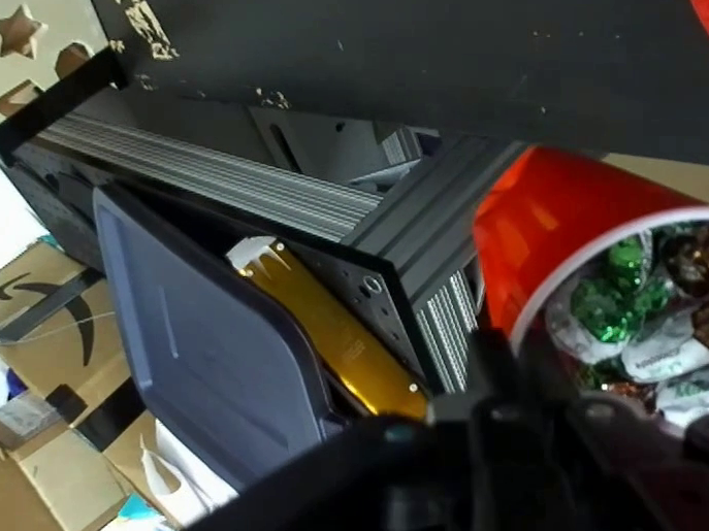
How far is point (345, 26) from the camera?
1.583 feet

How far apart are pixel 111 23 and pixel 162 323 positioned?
297 millimetres

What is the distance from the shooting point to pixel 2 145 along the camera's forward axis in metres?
0.73

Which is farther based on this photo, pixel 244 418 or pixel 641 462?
pixel 244 418

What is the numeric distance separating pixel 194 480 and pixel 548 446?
2.628 feet

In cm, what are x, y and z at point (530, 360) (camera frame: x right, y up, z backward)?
(3.6, -1.9, -15.2)

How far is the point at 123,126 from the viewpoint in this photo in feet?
2.72

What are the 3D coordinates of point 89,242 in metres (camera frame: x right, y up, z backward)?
(-0.368, 0.031, -1.064)

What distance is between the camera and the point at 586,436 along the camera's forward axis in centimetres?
12.0

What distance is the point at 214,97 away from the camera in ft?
2.23

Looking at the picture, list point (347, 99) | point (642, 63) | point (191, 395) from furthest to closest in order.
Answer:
point (191, 395), point (347, 99), point (642, 63)

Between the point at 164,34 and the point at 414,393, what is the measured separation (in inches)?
14.69

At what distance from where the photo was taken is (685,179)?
1.306 ft

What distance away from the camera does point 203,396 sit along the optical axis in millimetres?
785

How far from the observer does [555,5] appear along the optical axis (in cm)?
36.5

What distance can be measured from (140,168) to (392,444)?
0.67m

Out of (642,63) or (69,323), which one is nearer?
(642,63)
